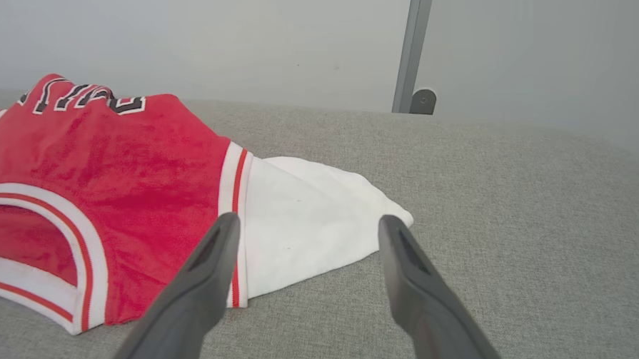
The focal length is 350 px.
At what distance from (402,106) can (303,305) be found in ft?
1.663

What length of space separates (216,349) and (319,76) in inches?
19.02

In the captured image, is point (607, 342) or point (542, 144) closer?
point (607, 342)

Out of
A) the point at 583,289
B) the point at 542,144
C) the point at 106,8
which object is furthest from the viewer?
the point at 106,8

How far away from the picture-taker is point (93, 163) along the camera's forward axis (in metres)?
0.226

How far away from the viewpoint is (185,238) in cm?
22.6

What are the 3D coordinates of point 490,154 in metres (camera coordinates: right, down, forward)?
(0.159, -0.023, 0.337)

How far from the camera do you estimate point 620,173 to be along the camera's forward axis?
1.097 ft

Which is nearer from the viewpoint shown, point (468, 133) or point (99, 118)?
point (99, 118)

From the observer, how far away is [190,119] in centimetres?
24.5

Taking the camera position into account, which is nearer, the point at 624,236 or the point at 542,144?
the point at 624,236

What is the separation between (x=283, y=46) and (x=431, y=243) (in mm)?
427

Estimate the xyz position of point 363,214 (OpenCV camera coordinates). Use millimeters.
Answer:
(31, 24, 251)

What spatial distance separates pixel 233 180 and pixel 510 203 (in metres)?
0.217

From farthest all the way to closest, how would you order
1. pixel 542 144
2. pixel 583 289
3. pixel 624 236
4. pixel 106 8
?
pixel 106 8 → pixel 542 144 → pixel 624 236 → pixel 583 289

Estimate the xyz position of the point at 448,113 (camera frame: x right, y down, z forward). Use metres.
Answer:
(0.248, -0.127, 0.690)

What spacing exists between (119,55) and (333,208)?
547 millimetres

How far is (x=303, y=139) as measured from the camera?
340 millimetres

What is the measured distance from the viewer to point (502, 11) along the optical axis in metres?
0.561

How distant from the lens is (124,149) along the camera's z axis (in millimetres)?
227

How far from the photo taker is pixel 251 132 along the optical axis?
34.7cm

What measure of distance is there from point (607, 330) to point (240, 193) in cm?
23.9

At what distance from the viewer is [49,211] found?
0.710 feet
